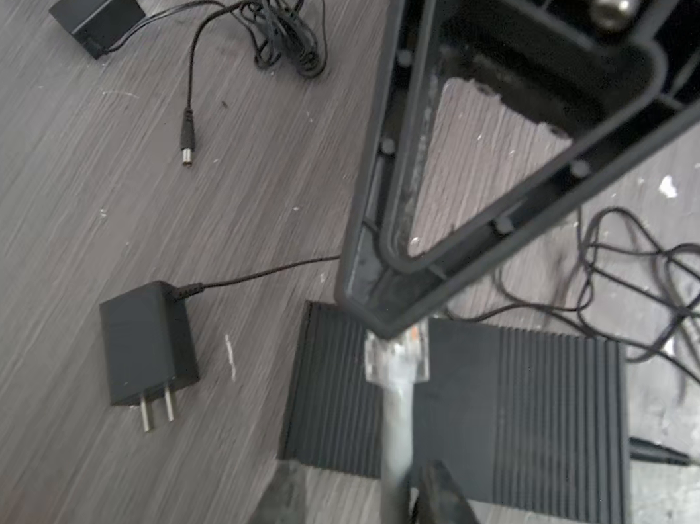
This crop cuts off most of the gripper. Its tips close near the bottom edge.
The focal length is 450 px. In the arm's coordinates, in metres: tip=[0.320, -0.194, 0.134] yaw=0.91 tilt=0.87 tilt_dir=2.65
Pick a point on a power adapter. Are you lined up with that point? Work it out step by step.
Power adapter: pixel (151, 356)
Where the gripper would land if it went straight down: (406, 460)
Offset right in the picture ≈ -0.119 m
Offset up in the picture ≈ 0.044 m
Picture right, in the arm's axes = (cos(yaw), sin(yaw)) = (cos(0.91), sin(0.91)) = (0.614, 0.790)
Picture up, in the arm's axes = (-sin(yaw), cos(yaw)) = (-0.790, 0.614)
Move = offset right · picture right + offset up · picture up = -0.119 · (0.614, 0.790) + 0.044 · (-0.790, 0.614) = (-0.108, -0.067) m
Target = tip + move = (0.320, -0.194) + (-0.108, -0.067) = (0.212, -0.261) m
Distance to move = √((-0.108)² + (-0.067)²) = 0.127 m
Lined up (within 0.02 m)? 0.127 ≥ 0.02, so no
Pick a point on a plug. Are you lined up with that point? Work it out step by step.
Plug: pixel (98, 11)
Where the gripper would land if it went straight down: (406, 460)
Offset right in the picture ≈ -0.195 m
Offset up in the picture ≈ 0.262 m
Picture right, in the arm's axes = (cos(yaw), sin(yaw)) = (cos(0.91), sin(0.91)) = (0.614, 0.790)
Picture up, in the arm's axes = (-sin(yaw), cos(yaw)) = (-0.790, 0.614)
Move = offset right · picture right + offset up · picture up = -0.195 · (0.614, 0.790) + 0.262 · (-0.790, 0.614) = (-0.327, 0.007) m
Target = tip + move = (0.320, -0.194) + (-0.327, 0.007) = (-0.007, -0.187) m
Distance to move = √((-0.327)² + 0.007²) = 0.327 m
Lined up (within 0.02 m)? 0.327 ≥ 0.02, so no
